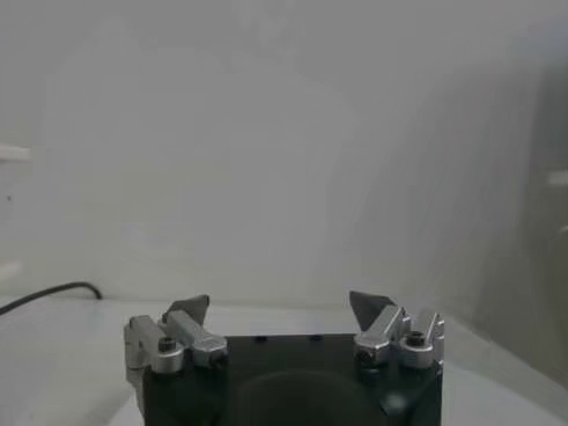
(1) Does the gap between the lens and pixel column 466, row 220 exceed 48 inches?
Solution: no
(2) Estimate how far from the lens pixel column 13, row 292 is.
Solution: 49.9 centimetres or so.
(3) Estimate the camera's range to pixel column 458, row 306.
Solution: It's roughly 61.0 centimetres from the lens.
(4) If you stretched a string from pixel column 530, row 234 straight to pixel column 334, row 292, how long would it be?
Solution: About 33.3 centimetres, straight-line.
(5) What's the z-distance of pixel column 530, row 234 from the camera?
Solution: I'd say 62.0 centimetres.
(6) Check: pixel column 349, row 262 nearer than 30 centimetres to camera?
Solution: no
